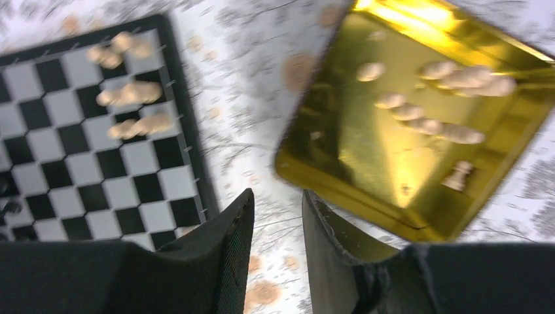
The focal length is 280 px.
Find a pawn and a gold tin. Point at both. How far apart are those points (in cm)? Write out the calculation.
Pawn: at (453, 181), depth ≈ 26.1 cm
Gold tin: at (374, 166), depth ≈ 27.7 cm
Offset across the image ≈ 7.0 cm
Depth offset = 27.7 - 26.1 = 1.6 cm
Total distance = √(offset across the image² + depth offset²) = √(7.0² + 1.6²) = 7.2 cm
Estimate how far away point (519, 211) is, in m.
0.28
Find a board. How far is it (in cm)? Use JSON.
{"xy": [101, 188], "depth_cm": 29.3}
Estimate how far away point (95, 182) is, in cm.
29.2
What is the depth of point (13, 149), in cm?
29.2
